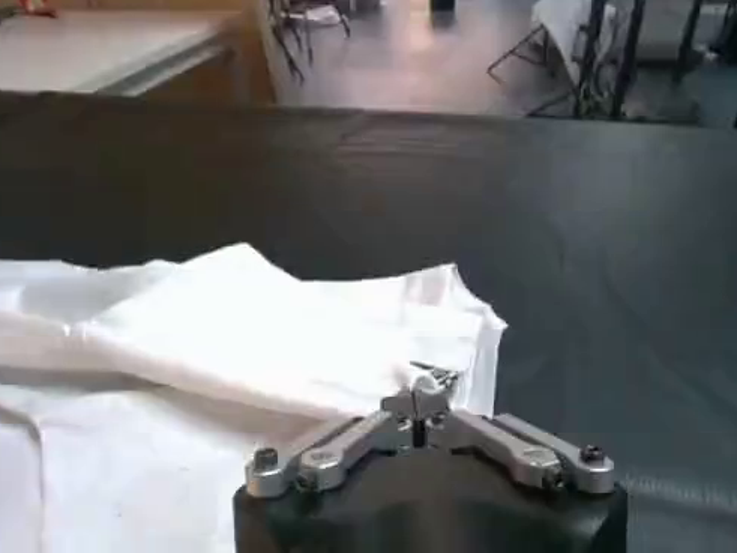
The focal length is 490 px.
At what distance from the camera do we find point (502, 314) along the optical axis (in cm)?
31.0

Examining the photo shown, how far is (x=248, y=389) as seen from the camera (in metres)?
0.236

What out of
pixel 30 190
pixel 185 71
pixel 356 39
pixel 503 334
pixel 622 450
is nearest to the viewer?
pixel 622 450

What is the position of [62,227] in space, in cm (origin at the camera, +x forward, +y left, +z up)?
(44.9, 27.5, 4.4)

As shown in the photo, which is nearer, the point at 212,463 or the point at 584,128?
the point at 212,463

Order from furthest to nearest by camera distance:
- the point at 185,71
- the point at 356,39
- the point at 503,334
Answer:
the point at 356,39, the point at 185,71, the point at 503,334

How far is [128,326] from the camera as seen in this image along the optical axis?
0.267 m

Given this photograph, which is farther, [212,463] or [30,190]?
[30,190]

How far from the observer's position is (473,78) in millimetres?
3257

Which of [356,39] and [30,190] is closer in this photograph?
[30,190]

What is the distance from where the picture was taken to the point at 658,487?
8.41 inches

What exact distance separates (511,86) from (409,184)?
3009 mm

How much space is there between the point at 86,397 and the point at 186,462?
0.075 metres

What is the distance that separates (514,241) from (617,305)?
0.092 metres

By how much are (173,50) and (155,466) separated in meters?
0.960

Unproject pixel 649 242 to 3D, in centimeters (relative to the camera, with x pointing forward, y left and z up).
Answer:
(35.3, -20.9, 2.5)

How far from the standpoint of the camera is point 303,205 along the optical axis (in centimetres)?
44.1

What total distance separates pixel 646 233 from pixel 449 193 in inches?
6.39

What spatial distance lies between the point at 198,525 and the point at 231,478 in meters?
0.023

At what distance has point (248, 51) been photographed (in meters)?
1.178

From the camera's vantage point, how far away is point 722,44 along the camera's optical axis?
3166 mm

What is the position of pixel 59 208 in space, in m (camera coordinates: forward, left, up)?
(0.480, 0.297, 0.065)

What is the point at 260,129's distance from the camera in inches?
23.10
